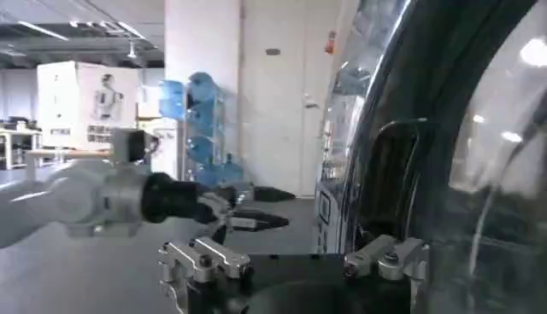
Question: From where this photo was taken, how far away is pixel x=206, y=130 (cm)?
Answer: 279.6 cm

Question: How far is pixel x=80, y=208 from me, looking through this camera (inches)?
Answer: 13.5 in

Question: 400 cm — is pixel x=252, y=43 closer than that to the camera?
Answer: yes

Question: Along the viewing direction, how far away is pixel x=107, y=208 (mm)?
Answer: 353 mm

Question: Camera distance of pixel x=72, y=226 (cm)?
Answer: 35.6 cm

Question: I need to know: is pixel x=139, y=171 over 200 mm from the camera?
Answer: yes

